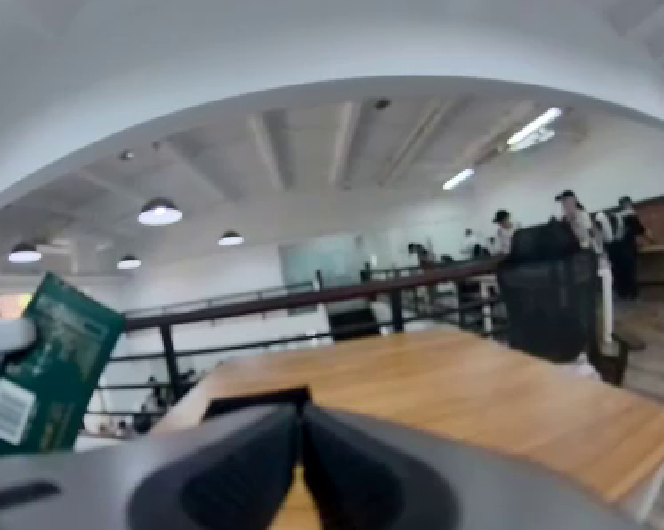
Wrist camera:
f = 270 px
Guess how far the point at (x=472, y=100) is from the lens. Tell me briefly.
Seen from the camera, the point at (x=472, y=100) lies at a depth of 370 centimetres.
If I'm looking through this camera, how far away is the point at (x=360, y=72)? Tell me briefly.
The point at (x=360, y=72) is at a depth of 140 centimetres.
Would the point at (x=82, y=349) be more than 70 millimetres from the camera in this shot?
Yes.
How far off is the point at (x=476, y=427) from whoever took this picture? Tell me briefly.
The point at (x=476, y=427) has a depth from the camera of 41 centimetres.
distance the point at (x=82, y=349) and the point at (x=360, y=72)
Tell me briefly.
distance from the point at (x=82, y=349) to the point at (x=360, y=72) is roughly 178 centimetres
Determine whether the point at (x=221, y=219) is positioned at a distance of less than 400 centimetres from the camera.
No.
